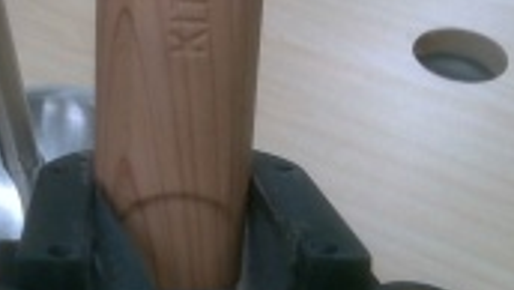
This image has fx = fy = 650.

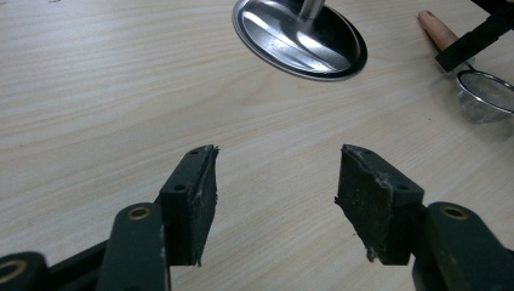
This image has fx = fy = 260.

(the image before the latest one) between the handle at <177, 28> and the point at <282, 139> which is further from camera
The point at <282, 139>
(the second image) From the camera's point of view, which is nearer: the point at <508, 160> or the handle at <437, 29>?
The point at <508, 160>
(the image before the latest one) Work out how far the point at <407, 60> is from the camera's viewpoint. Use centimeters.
39.6 centimetres
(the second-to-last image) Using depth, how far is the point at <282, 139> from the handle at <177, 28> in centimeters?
26.0 centimetres
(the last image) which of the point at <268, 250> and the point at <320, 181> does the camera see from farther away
The point at <320, 181>
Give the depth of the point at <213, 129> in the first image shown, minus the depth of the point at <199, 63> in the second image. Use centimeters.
-12.3 centimetres
